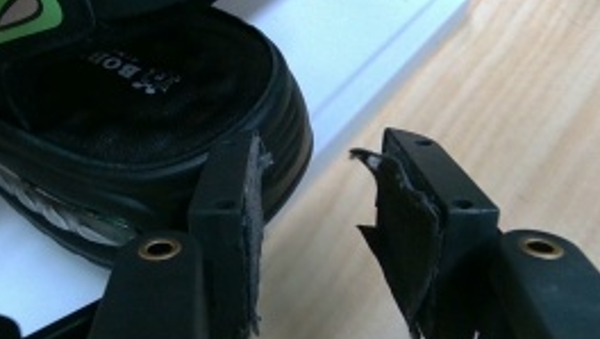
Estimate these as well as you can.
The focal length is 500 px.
Q: Between point column 548, row 224 and point column 280, row 144, which is further from where the shot was taken?
A: Point column 548, row 224
Q: From the camera, how far is point column 412, row 203? Measure in meters.
A: 0.090 metres
Q: Distance from camera to point column 271, row 194: does it exceed 0.05 metres? (Y/N)
A: Y
Q: Does the camera see point column 462, row 78 from a shorter distance than point column 573, row 319? (Y/N)
A: N
Q: In this picture, how far from the camera is point column 326, row 69? Measure in meters.
A: 0.166 metres
